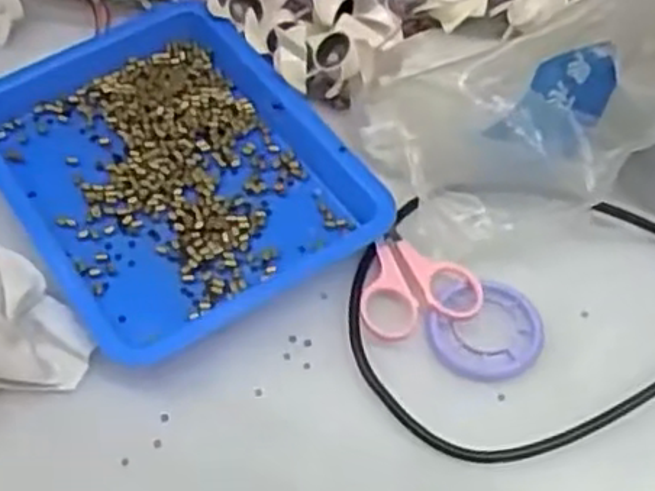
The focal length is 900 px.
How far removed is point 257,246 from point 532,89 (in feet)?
0.553

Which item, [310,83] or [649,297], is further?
[310,83]

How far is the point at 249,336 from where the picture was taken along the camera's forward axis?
459 millimetres

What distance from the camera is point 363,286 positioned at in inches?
18.75

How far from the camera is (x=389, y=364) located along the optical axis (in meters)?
0.457

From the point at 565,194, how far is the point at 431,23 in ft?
0.460

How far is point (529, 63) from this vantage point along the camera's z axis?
48.2 cm

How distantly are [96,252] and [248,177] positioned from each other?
0.322 ft

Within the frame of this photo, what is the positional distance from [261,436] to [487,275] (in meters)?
0.150

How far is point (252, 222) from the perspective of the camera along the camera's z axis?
1.645ft

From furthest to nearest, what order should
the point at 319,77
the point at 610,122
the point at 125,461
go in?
the point at 319,77
the point at 610,122
the point at 125,461

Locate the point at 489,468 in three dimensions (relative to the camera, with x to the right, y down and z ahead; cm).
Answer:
(7.5, 10.5, 42.9)

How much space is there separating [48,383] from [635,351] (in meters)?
0.292

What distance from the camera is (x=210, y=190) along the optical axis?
511 mm

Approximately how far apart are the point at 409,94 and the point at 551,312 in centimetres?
13.8

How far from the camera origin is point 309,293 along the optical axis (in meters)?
0.475

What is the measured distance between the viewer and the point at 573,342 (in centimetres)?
47.2

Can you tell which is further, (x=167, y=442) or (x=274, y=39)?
(x=274, y=39)

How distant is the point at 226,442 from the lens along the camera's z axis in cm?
43.0

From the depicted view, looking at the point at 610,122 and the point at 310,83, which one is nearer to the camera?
the point at 610,122

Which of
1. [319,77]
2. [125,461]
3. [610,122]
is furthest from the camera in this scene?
[319,77]

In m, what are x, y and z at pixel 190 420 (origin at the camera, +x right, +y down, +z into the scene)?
(-0.067, 0.086, 0.435)

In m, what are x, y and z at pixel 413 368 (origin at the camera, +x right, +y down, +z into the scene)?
(0.043, 0.062, 0.457)
